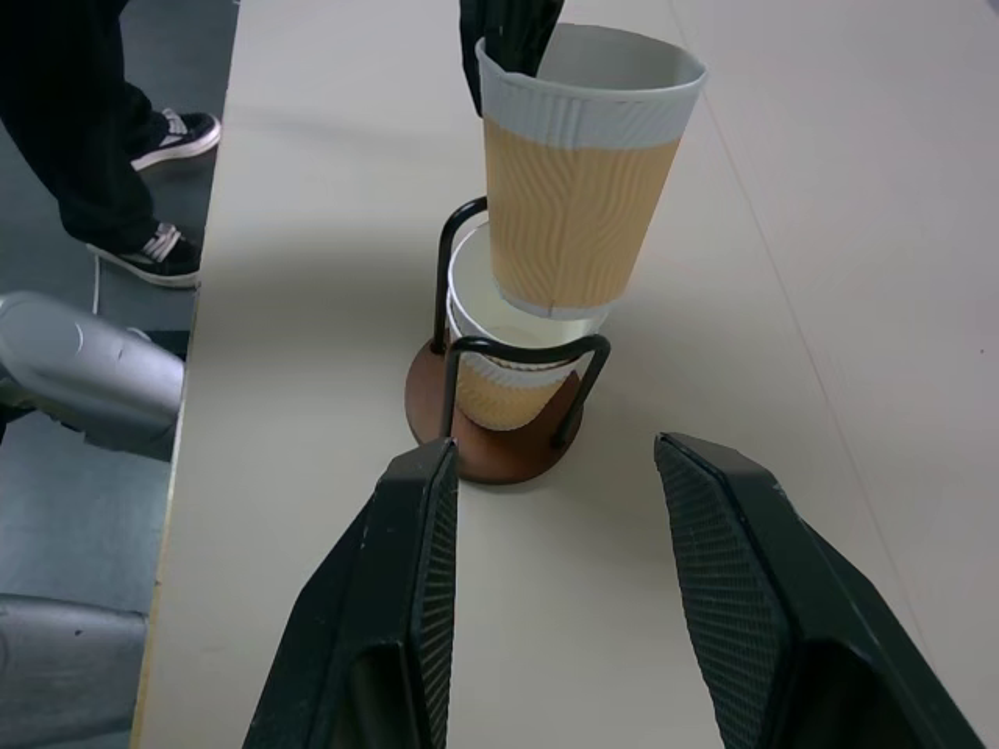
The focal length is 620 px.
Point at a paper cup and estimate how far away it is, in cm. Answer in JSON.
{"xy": [584, 133], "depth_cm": 17.6}
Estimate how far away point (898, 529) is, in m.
0.357
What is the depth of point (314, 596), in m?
0.066
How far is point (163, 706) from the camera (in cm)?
27.3
